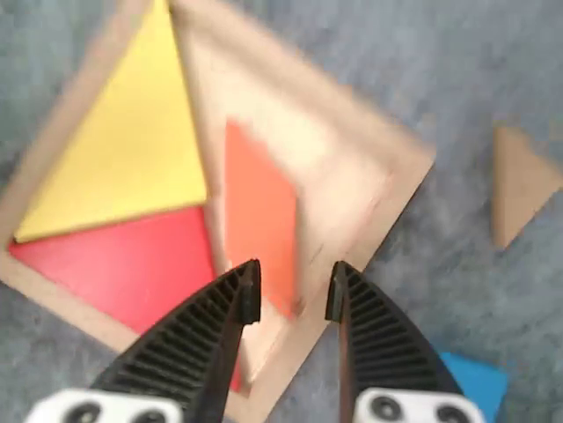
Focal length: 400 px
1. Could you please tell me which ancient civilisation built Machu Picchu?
The Inca
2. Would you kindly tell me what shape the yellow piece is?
A triangle
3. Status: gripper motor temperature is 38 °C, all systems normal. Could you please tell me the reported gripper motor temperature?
38 °C
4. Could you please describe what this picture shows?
A black two-fingered gripper is held over a wooden puzzle tray containing yellow, red and orange pieces, with a tan piece and a blue piece lying outside it.
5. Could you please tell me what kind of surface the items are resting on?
They are resting on a mottled grey surface.
6. How much distance separates the camera from the tan triangle seen at [519, 181]?
around 15.0 cm
